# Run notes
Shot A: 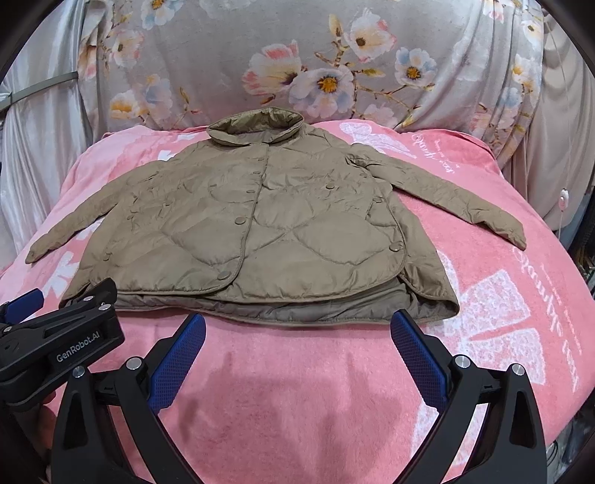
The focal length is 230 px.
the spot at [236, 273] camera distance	21.0 centimetres
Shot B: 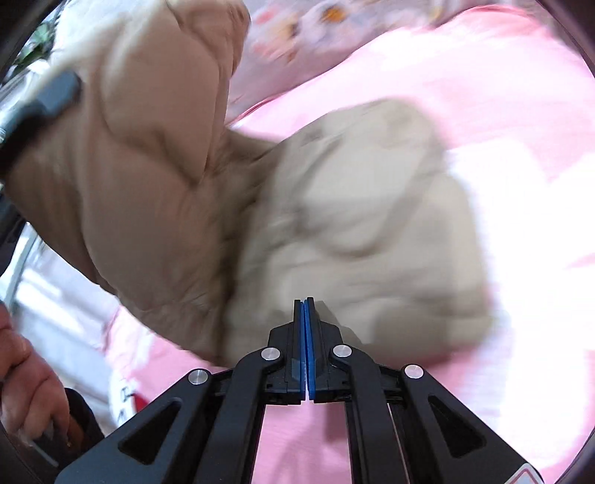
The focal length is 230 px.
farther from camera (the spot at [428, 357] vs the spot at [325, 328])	the spot at [428, 357]
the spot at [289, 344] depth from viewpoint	8.3 centimetres
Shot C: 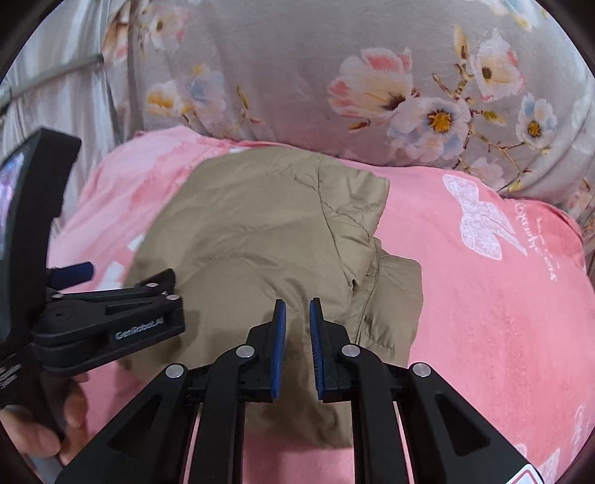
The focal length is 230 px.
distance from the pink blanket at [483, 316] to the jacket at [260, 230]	31.2 centimetres
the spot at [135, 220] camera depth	39.6 centimetres
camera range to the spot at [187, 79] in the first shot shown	52.9 centimetres
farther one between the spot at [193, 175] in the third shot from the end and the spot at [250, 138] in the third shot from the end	the spot at [250, 138] in the third shot from the end
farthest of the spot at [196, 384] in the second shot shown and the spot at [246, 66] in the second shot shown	the spot at [246, 66] in the second shot shown
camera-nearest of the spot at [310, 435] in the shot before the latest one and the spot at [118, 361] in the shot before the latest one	the spot at [310, 435] in the shot before the latest one
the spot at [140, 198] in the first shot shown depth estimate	35.3 centimetres
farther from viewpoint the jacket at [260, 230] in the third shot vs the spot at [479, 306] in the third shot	the spot at [479, 306] in the third shot
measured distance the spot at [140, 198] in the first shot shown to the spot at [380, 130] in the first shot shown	73.3 centimetres
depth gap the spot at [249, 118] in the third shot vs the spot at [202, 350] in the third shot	40.0 centimetres
